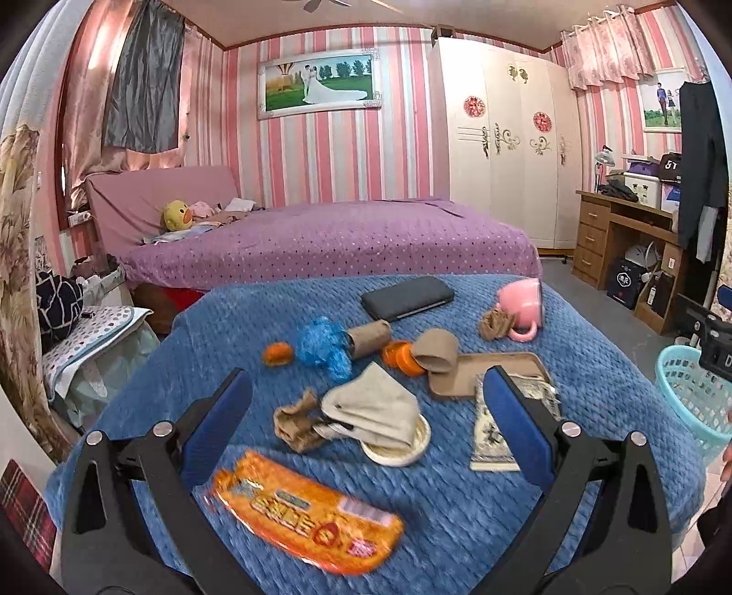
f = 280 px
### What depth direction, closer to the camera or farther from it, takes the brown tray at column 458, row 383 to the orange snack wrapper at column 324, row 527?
Closer.

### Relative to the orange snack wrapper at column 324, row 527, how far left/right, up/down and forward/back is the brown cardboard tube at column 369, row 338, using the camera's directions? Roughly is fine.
3 centimeters to the right, 11 centimeters up and 19 centimeters forward.

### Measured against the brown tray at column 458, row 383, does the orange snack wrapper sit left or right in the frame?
Left.

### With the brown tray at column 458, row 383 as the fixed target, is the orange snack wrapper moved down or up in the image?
Up.

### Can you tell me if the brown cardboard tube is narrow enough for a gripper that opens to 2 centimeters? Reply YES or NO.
NO.

